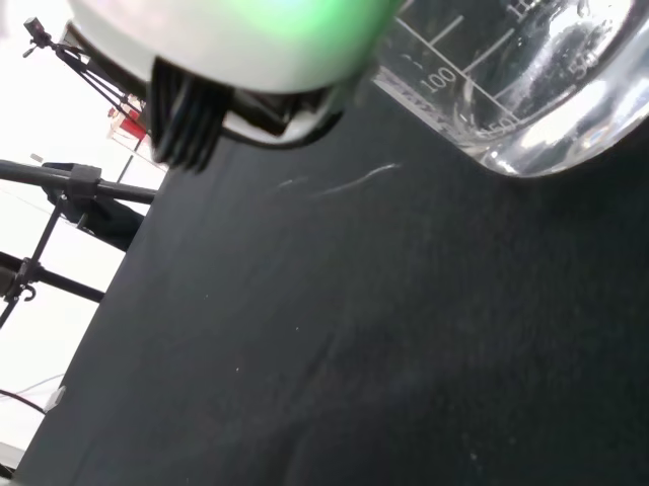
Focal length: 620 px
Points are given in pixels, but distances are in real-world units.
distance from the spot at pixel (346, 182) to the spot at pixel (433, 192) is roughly 0.07 meters
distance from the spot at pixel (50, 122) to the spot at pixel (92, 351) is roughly 4.01 meters
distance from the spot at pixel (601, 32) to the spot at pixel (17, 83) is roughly 4.49 meters
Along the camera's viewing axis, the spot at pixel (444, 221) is 0.17 meters out.
